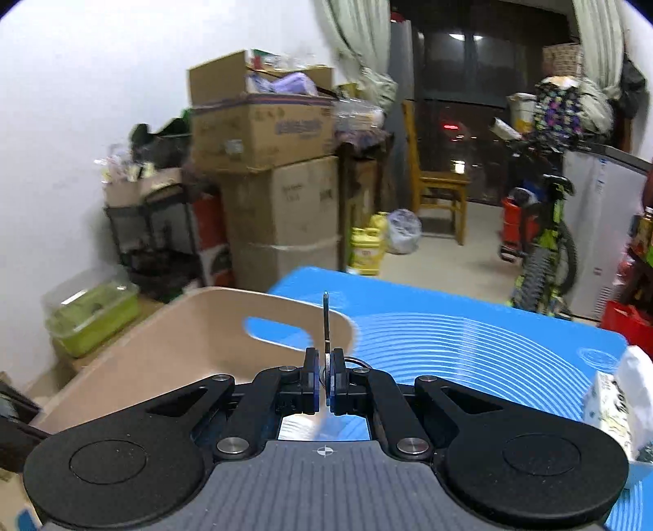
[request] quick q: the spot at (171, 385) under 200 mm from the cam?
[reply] no
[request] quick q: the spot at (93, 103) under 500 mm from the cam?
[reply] no
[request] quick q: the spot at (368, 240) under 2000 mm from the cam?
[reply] yes
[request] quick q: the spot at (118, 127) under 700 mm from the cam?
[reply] no
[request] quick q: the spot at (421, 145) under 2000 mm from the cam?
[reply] no
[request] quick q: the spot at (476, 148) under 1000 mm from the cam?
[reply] no
